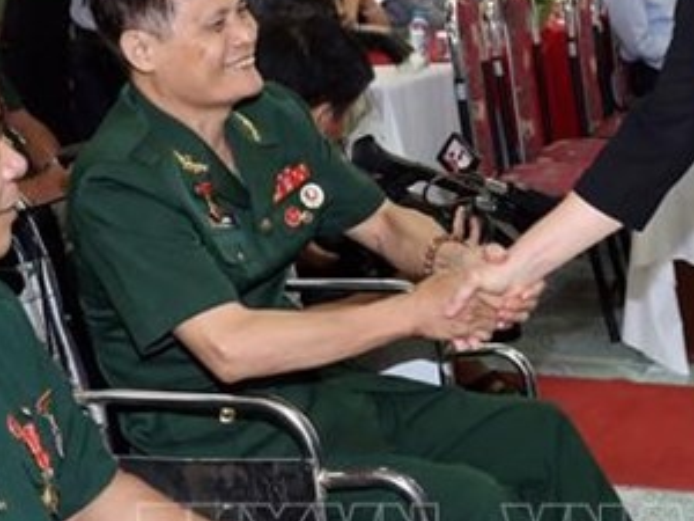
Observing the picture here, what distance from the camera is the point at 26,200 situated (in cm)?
225

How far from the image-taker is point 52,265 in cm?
216

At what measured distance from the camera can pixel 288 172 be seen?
226 cm

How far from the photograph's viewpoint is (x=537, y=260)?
208 centimetres

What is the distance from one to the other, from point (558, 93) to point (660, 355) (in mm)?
1281

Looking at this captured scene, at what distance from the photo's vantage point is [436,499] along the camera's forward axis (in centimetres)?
196

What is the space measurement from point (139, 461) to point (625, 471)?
1.50 metres

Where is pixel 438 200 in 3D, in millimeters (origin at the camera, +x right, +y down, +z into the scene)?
(175, -115, 3046)

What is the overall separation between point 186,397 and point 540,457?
0.52 m

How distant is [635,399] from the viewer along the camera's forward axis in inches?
145

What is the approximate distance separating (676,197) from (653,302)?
27 centimetres

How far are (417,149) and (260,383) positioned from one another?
82.3 inches

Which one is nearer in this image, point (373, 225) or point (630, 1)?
point (373, 225)

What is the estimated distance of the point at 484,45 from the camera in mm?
4328

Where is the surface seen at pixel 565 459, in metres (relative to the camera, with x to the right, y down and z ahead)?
(0.30, 0.27, 2.17)

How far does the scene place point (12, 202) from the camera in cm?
147

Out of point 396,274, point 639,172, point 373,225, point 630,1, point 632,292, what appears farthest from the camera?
point 630,1

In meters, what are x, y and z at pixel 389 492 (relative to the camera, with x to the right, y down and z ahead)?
(0.05, 0.28, 1.96)

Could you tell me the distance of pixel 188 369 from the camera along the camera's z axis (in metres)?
2.09

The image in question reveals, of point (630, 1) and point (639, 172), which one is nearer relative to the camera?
point (639, 172)

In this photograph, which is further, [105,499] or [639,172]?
[639,172]

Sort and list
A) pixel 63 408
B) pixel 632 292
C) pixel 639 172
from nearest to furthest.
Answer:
pixel 63 408 → pixel 639 172 → pixel 632 292

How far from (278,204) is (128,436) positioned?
1.25ft
